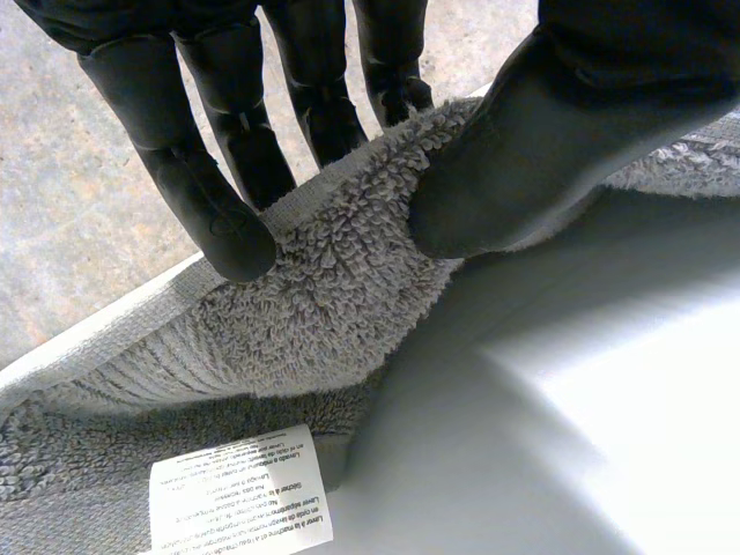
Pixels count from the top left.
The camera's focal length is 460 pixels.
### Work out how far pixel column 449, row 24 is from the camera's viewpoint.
around 70.5 centimeters

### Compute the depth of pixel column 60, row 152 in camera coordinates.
around 56.7 centimeters

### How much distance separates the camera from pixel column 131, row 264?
around 62.9 centimeters

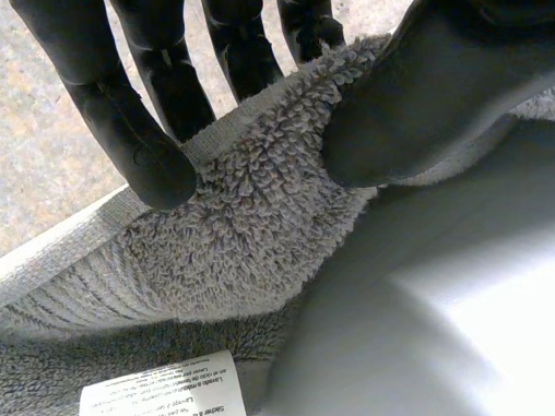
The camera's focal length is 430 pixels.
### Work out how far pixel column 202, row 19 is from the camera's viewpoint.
around 64.2 centimeters

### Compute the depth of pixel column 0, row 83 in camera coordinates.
around 57.5 centimeters

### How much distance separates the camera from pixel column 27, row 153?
around 60.7 centimeters

